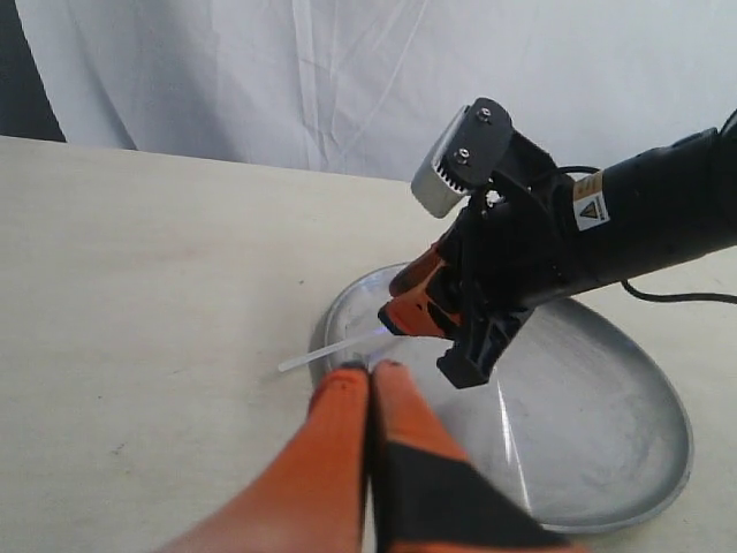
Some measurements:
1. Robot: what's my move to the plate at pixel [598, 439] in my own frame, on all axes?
15.3 centimetres to the right, 18.0 centimetres down, 21.2 centimetres forward
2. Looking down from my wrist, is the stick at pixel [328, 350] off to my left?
yep
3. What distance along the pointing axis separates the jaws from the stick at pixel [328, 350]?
24.0 centimetres
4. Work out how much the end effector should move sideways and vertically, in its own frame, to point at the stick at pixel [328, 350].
2.8 centimetres to the left, 12.9 centimetres down
